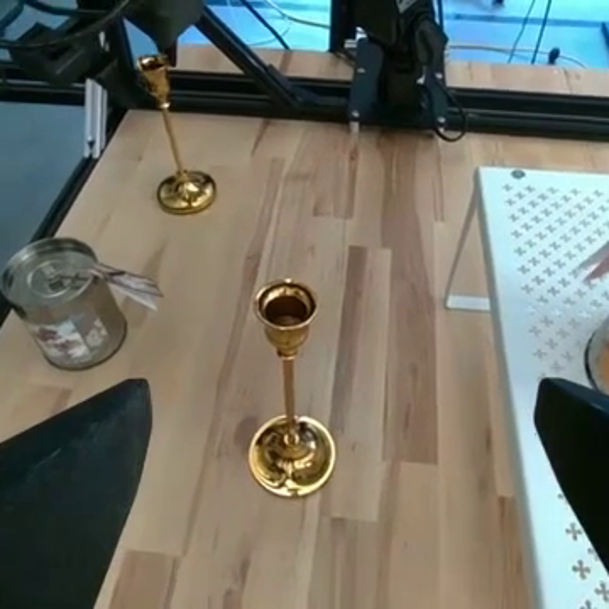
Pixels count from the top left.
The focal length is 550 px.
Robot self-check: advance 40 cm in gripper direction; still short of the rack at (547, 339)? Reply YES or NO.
NO

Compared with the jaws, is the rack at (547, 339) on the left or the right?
right

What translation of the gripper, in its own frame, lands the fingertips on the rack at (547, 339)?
12.8 cm to the right, 7.2 cm down, 18.8 cm forward

